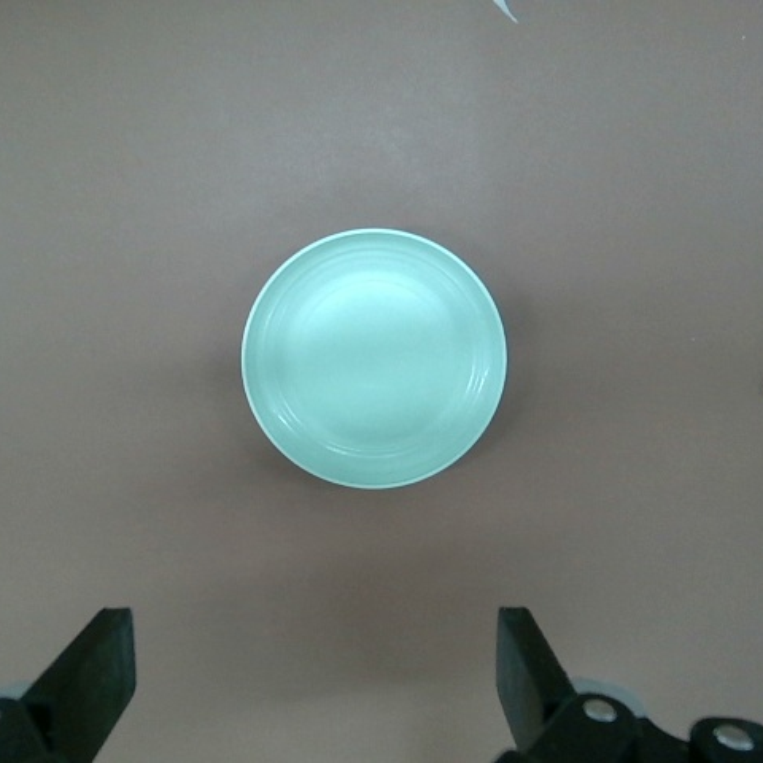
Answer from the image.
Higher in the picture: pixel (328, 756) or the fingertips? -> The fingertips are higher in the picture.
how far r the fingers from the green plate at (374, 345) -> 328 millimeters from the fingertips.
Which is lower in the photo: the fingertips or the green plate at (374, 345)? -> In the photo, the fingertips appear lower than the green plate at (374, 345).
